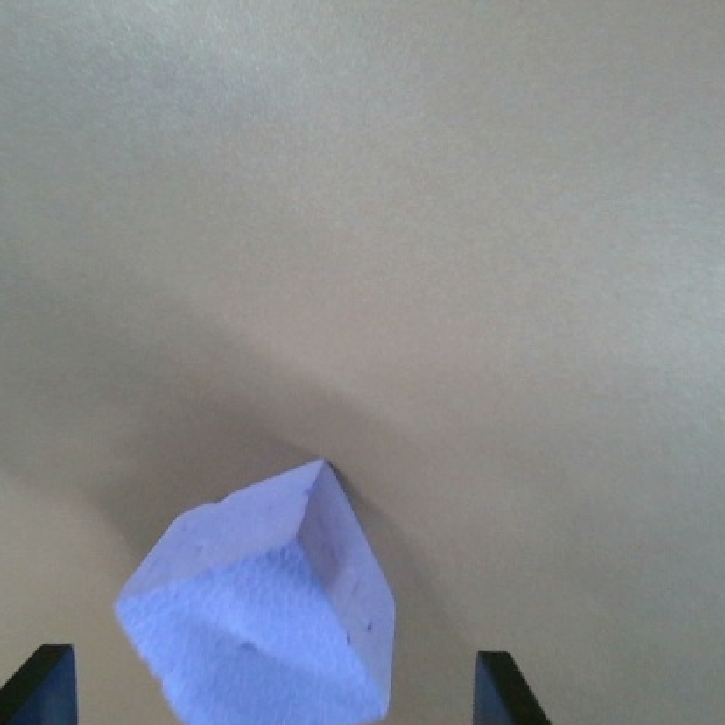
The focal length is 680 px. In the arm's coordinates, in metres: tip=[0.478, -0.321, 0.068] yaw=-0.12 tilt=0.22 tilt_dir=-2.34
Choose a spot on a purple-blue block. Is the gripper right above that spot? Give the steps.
Purple-blue block: pixel (256, 608)
Where the gripper would land: (289, 643)
Gap right in the picture ≈ -0.008 m
Gap up in the picture ≈ 0.010 m
Picture right, in the arm's axes = (cos(yaw), sin(yaw)) = (cos(-0.12), sin(-0.12)) = (0.993, -0.120)
Picture up, in the arm's axes = (-sin(yaw), cos(yaw)) = (0.120, 0.993)
Move = gap right * picture right + gap up * picture up = -0.008 * (0.993, -0.120) + 0.010 * (0.120, 0.993) = (-0.007, 0.011) m
Goal = tip + move = (0.478, -0.321) + (-0.007, 0.011) = (0.471, -0.310) m
Length of the move = sqrt((-0.007)^2 + 0.011^2) = 0.013 m
Lined up (within 0.02 m)? 0.013 < 0.02, so yes
